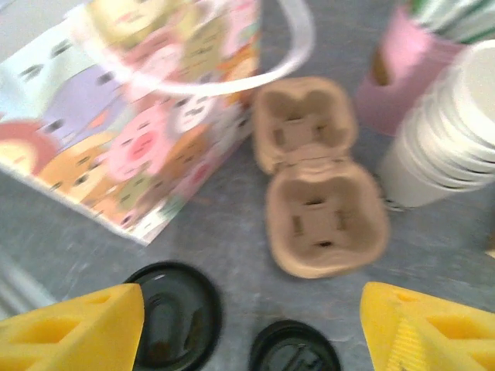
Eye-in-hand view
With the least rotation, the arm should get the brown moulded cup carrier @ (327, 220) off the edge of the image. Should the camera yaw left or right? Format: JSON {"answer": "left"}
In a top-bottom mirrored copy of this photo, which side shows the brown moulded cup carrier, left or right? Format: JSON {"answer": "right"}
